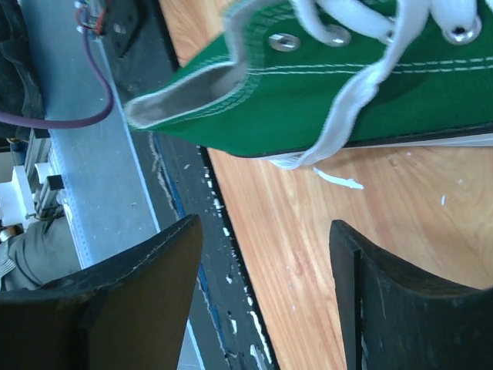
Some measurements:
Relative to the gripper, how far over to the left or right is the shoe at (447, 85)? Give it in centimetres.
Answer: Right: 5.8 cm.
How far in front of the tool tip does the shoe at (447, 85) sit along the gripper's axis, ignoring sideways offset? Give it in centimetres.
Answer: 0.6 cm.
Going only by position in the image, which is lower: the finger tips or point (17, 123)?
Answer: The finger tips.
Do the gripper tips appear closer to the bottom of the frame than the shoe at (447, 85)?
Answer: Yes.
